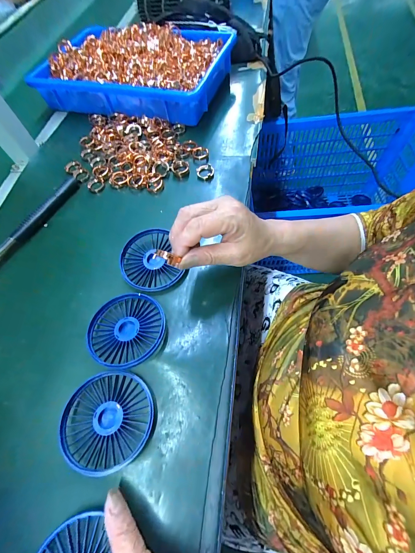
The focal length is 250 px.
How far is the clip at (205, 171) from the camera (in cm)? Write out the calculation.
Edge pixels: (196, 171), (214, 171)
True size ~ 3.0 cm
Apparent size = 214 - 196 = 18 px
Distance = focal length * true size / apparent size = 250 * 3.0 / 18 = 41.7 cm
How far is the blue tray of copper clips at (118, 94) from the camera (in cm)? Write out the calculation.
Edge pixels: (28, 74), (225, 78)
True size ~ 39.8 cm
Apparent size = sqrt((225 - 28)**2 + (78 - 74)**2) = 197 px
Distance = focal length * true size / apparent size = 250 * 39.8 / 197 = 50.5 cm
